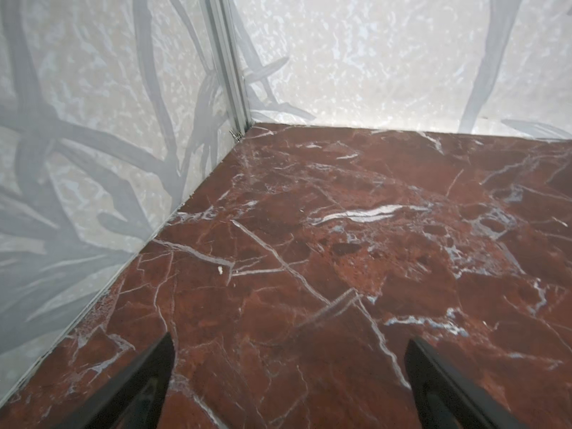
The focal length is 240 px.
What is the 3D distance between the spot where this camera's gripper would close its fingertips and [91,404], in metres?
0.06

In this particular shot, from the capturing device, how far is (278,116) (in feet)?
1.54

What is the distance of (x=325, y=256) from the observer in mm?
227

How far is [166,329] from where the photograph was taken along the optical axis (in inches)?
7.78

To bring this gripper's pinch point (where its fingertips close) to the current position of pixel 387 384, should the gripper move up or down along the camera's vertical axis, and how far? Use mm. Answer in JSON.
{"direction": "down", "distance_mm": 52}

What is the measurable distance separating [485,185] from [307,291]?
23.6 cm

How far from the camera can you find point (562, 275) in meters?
0.19

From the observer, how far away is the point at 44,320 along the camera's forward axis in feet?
0.80

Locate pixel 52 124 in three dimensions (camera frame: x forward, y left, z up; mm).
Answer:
(229, 219, 79)

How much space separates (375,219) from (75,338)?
11.34 inches

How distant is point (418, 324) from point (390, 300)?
2.4 centimetres

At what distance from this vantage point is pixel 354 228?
0.25m

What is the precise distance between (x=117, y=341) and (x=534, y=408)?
0.28m

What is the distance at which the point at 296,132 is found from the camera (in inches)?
15.97

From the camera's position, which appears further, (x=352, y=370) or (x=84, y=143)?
(x=84, y=143)

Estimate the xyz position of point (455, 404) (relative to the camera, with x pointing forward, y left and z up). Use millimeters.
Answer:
(67, -48, -50)

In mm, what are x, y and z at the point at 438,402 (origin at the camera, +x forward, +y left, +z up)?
(77, -49, -56)

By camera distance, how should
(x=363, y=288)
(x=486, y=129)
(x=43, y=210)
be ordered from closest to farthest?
(x=363, y=288) < (x=43, y=210) < (x=486, y=129)

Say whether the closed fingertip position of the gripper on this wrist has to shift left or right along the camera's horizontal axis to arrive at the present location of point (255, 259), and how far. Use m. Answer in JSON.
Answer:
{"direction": "left", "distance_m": 0.030}

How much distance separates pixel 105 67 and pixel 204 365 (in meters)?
0.30

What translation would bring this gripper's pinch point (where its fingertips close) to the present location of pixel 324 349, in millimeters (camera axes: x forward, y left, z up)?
(79, -27, -40)

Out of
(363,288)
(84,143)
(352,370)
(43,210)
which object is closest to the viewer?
(352,370)

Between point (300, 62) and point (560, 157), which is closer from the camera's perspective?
point (560, 157)

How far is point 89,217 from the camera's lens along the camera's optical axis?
0.884ft

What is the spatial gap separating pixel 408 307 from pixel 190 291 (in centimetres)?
18.5

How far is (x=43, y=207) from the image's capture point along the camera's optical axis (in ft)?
0.76
